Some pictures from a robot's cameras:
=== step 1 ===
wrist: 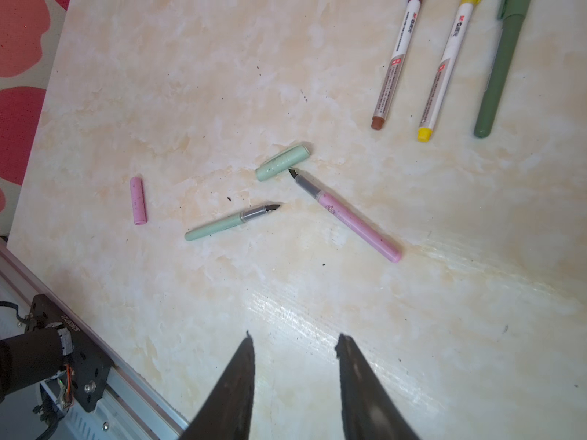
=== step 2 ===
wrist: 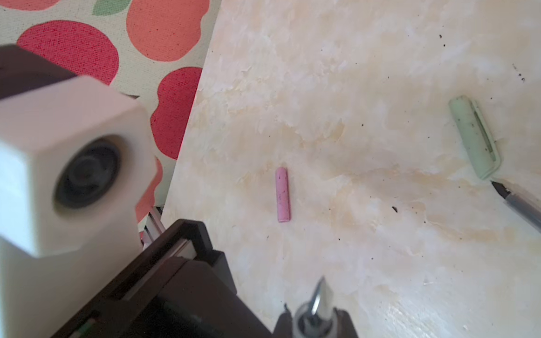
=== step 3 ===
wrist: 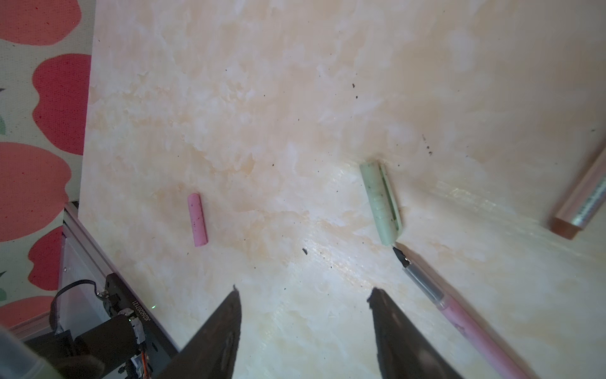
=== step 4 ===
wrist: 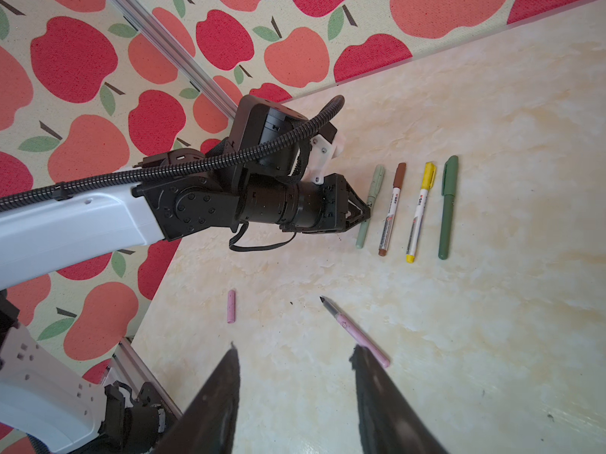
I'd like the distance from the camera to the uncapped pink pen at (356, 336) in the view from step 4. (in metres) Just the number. 0.337
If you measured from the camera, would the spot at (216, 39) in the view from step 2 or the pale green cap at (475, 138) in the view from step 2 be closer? pale green cap at (475, 138) in the view from step 2
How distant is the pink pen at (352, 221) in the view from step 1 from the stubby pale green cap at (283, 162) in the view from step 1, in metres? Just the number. 0.085
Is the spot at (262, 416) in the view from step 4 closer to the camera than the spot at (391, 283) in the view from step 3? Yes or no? No
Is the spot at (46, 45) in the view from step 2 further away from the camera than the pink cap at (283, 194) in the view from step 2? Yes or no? Yes
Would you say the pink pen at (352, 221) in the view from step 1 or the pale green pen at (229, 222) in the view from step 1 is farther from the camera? pale green pen
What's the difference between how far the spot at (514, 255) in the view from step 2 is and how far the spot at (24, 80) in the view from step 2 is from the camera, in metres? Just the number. 0.098
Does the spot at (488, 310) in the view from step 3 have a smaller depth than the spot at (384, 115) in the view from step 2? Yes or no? Yes
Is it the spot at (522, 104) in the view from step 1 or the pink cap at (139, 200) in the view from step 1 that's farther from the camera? pink cap at (139, 200) in the view from step 1
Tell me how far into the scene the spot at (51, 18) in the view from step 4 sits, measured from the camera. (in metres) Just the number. 0.526
